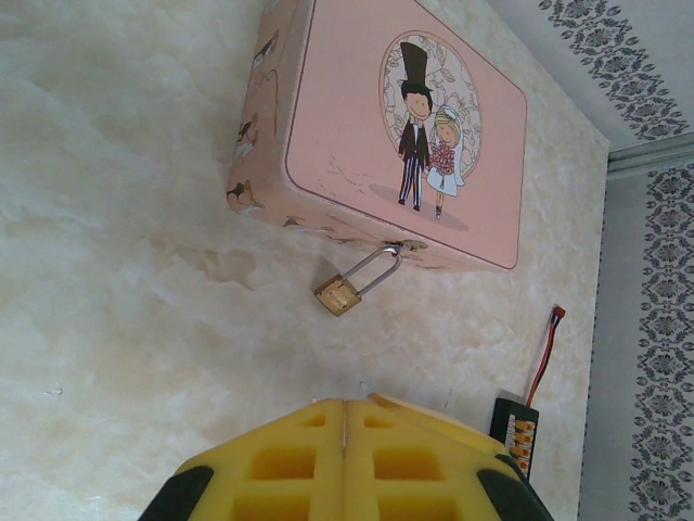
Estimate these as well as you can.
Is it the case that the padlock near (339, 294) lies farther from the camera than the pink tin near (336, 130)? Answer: yes
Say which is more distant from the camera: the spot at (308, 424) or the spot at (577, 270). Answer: It's the spot at (577, 270).
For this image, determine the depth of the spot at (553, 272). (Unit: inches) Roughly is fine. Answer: 23 inches or so.
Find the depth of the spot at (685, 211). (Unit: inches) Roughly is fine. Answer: Somewhere near 27 inches.
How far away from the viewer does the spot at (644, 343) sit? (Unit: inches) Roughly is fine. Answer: About 26 inches from the camera.
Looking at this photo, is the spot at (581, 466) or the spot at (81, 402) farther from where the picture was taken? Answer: I'd go with the spot at (581, 466).
